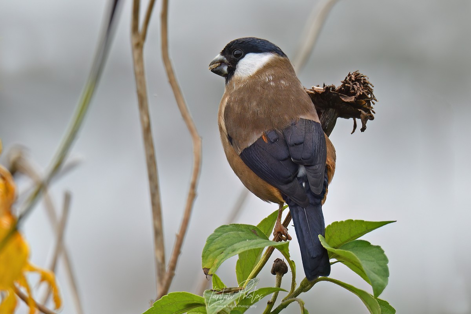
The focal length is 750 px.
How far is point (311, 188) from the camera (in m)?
0.394
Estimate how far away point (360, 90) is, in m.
0.354
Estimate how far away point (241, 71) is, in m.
0.513
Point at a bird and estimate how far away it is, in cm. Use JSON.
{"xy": [277, 141], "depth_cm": 42.9}
